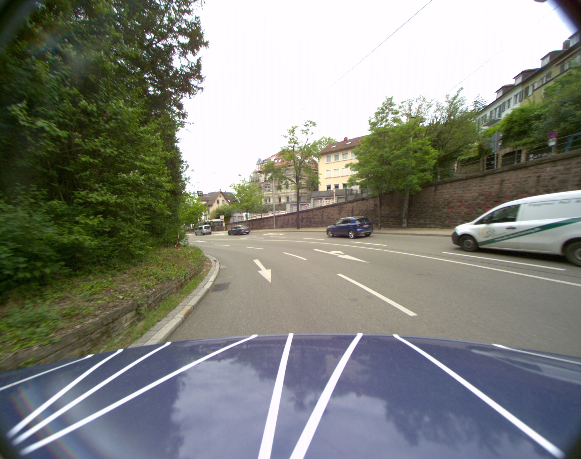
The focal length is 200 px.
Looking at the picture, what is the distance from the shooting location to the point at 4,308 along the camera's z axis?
254cm

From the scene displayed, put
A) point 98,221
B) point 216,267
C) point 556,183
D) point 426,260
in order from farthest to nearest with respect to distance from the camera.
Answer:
point 556,183 → point 216,267 → point 426,260 → point 98,221

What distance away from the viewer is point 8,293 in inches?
96.2

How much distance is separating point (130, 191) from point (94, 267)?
180cm

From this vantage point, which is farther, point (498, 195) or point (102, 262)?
point (498, 195)

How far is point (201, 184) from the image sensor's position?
39.0 ft

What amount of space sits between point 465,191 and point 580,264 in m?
10.8

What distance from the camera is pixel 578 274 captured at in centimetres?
468

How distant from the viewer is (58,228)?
346cm

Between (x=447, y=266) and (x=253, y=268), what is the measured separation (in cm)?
710

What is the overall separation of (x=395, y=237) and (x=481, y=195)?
19.8 ft

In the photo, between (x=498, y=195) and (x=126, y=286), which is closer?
(x=126, y=286)

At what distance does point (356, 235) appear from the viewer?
14.5 meters

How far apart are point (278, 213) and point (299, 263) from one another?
34828 mm

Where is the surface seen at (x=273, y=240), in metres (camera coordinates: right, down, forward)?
(-1.83, 0.90, 20.19)

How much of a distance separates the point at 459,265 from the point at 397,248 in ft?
12.1

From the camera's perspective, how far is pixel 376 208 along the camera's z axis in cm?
2153

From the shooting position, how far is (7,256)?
253 centimetres

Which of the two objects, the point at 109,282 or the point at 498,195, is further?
the point at 498,195

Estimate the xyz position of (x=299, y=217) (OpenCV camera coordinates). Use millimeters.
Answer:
(1102, -1946, 28624)

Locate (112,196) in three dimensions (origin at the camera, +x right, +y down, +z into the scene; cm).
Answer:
(-359, -71, 410)

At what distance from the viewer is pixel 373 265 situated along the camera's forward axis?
7198 millimetres

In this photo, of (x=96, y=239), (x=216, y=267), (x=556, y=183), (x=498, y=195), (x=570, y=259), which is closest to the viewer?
(x=96, y=239)
